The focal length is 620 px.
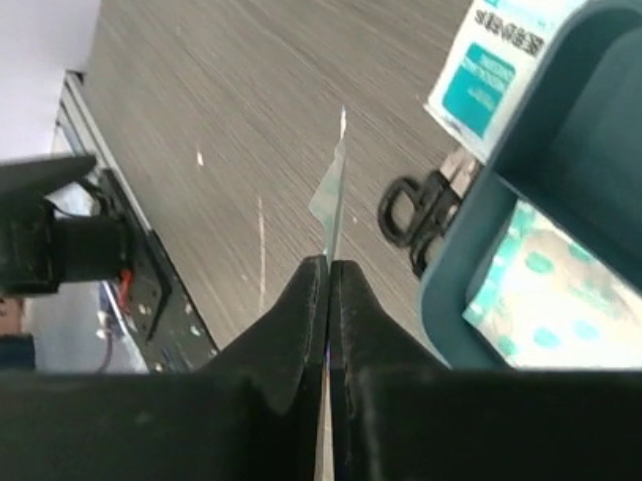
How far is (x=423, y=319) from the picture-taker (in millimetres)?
266

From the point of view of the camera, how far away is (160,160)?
0.560 m

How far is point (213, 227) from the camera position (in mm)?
479

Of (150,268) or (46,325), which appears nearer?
(150,268)

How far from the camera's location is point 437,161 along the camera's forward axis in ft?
0.967

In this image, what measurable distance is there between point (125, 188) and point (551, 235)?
0.485 metres

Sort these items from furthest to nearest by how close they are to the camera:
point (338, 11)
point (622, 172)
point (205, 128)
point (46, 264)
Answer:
point (46, 264), point (205, 128), point (338, 11), point (622, 172)

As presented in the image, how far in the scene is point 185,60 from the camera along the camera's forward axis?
20.22 inches

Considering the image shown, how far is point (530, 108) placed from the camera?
223 millimetres

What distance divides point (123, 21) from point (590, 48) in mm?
535

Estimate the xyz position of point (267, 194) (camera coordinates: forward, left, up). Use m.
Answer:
(0.417, 0.036, 0.031)

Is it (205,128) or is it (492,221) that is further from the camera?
(205,128)

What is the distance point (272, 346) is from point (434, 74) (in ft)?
0.763

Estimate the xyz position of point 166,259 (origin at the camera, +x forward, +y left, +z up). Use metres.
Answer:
(0.549, 0.135, -0.016)

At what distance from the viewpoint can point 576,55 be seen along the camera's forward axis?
0.216m

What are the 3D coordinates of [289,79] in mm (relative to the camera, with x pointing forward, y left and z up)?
(392, 20, 103)

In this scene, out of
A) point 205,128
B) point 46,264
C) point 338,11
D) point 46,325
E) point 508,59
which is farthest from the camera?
point 46,325

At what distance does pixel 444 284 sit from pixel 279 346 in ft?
0.613

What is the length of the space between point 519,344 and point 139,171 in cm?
44.4

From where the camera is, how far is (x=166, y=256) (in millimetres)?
551

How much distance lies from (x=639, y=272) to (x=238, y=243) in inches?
11.50

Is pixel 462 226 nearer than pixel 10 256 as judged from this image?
Yes

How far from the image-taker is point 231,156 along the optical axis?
0.454 metres
